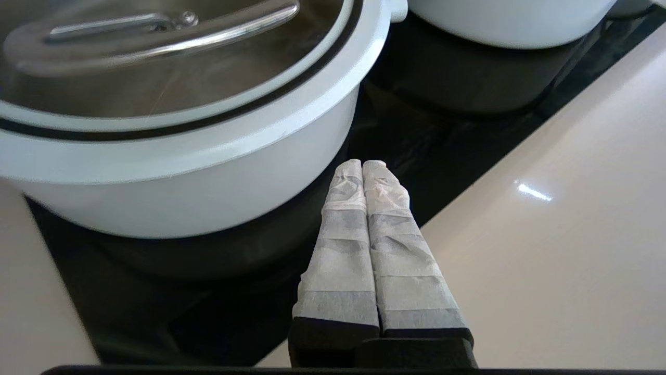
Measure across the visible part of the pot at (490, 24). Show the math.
Physical size ~ 21.3 cm
Edges: (432, 24), (597, 24)
Size in pixels = 597 - 432 = 165 px
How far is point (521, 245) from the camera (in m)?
0.31
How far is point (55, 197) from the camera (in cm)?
20.1
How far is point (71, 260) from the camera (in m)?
0.26
